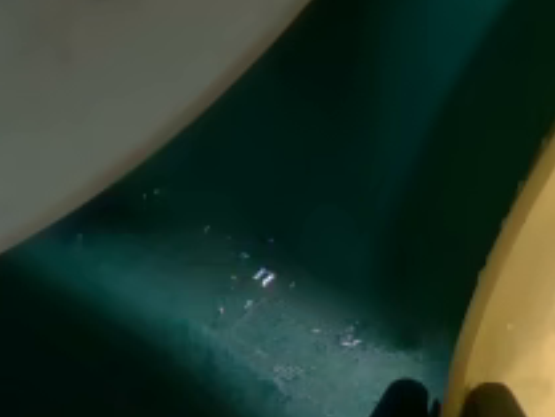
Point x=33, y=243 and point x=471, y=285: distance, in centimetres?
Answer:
4.9cm.
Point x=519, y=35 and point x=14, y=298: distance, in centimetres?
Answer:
6.3cm.
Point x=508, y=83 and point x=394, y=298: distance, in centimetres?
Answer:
3.0cm.
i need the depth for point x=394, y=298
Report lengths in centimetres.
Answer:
10.3cm.
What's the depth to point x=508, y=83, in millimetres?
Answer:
88mm.
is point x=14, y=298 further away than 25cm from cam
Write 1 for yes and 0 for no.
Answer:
0
